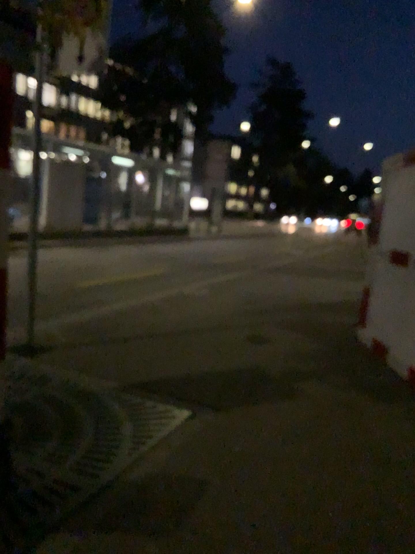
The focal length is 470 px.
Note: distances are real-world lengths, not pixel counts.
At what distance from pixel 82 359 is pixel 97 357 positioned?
0.47 ft

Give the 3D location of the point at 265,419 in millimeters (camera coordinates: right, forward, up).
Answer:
(398, 3162, -999)

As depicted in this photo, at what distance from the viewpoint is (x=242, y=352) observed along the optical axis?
465cm

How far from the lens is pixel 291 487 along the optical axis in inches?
94.5

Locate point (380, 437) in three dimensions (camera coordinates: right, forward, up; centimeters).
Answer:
(112, 304, -107)

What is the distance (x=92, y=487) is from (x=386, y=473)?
159 centimetres

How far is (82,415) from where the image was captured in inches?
119

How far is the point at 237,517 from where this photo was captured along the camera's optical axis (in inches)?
83.8

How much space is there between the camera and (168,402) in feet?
10.9

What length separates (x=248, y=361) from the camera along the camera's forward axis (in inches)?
172

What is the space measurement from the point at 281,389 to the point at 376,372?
1.18m

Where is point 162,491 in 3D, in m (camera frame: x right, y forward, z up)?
(-0.21, 2.27, -1.06)

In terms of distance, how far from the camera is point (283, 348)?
16.2 feet

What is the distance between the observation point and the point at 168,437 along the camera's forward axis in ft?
9.30

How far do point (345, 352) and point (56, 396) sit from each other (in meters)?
3.02

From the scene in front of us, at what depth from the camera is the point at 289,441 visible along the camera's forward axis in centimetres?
288
